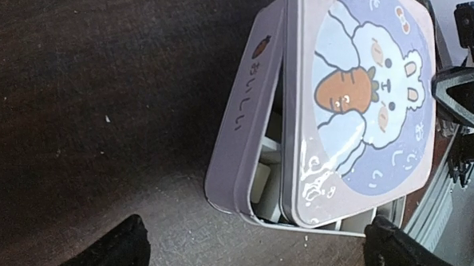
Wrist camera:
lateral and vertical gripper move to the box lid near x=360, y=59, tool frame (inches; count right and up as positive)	[2.7, 1.5]
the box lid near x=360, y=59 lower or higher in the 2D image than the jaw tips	higher
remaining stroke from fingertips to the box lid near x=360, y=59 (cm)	10.1
